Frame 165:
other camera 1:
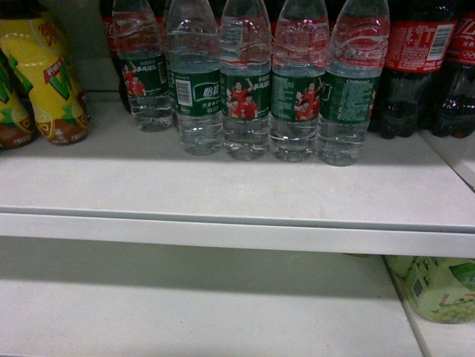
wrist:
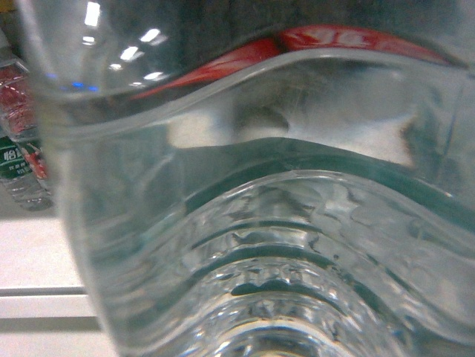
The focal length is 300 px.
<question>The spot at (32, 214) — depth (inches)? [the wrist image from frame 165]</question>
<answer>17.8</answer>
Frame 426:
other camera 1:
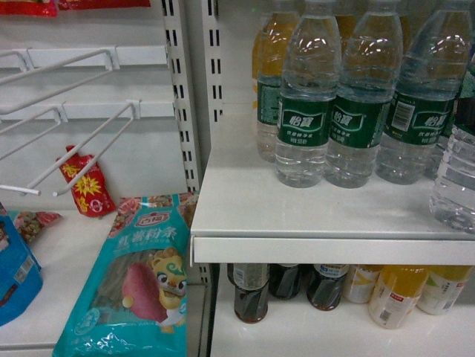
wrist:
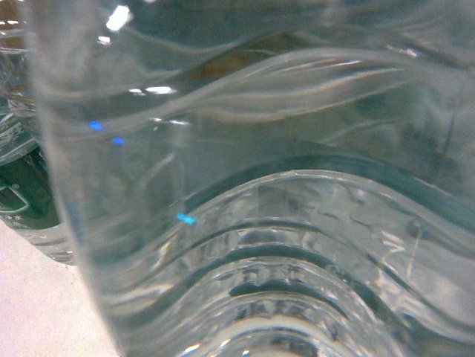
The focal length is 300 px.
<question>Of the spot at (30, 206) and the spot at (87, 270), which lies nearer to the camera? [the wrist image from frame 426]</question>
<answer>spot at (30, 206)</answer>
